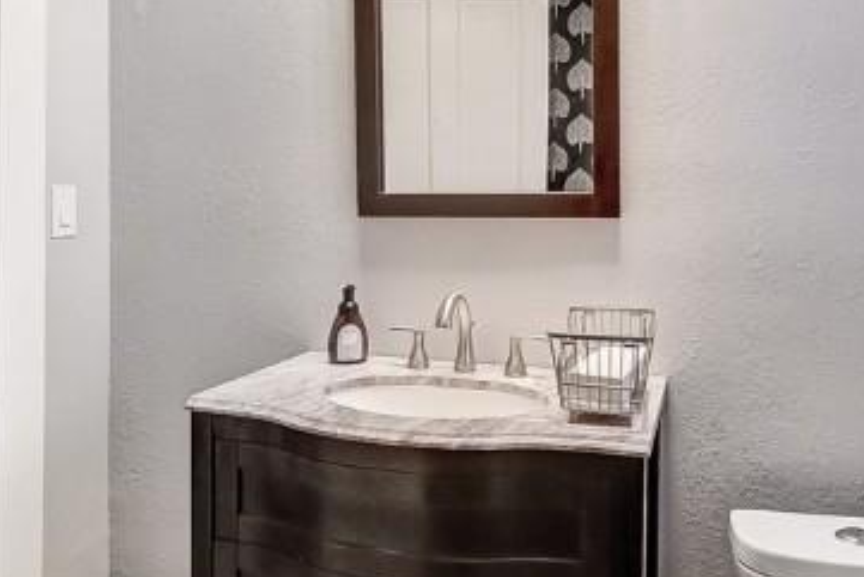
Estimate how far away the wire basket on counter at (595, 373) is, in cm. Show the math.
Edges: (601, 306), (601, 424)
Actual size ≈ 18.2 cm
Size in the image = 424 - 306 = 118 px
Focal length ≈ 910 px
Depth = focal length · actual size / size in the image = 910 · 18.2 / 118 = 140.4 cm
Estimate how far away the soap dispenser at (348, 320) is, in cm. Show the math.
Edges: (348, 284), (348, 366)
Actual size ≈ 16.5 cm
Size in the image = 366 - 284 = 82 px
Depth = focal length · actual size / size in the image = 910 · 16.5 / 82 = 183.1 cm
